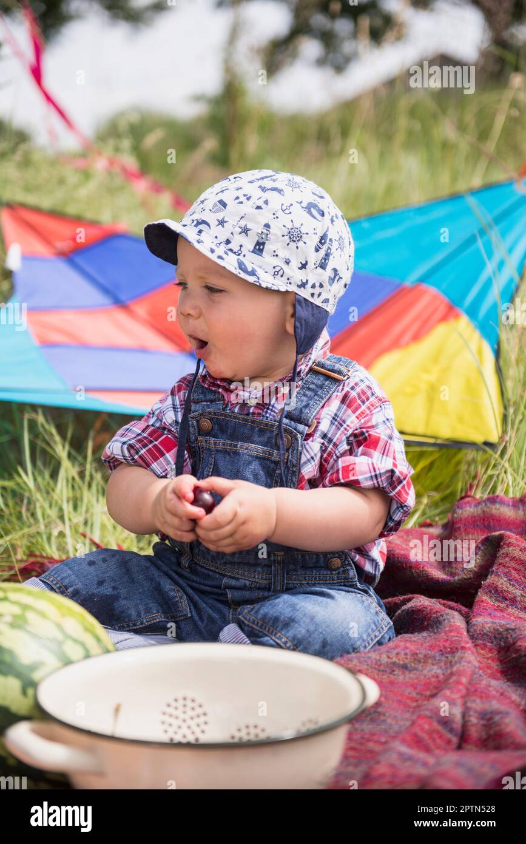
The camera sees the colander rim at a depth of 0.91 metres.
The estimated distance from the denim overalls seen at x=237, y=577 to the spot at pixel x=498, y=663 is 0.25 metres.
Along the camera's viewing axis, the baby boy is 1.30 metres out.
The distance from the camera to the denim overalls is 1.29 metres.
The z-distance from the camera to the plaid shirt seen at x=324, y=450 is 1.29 metres.
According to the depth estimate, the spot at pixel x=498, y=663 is 1.24 metres from the camera.
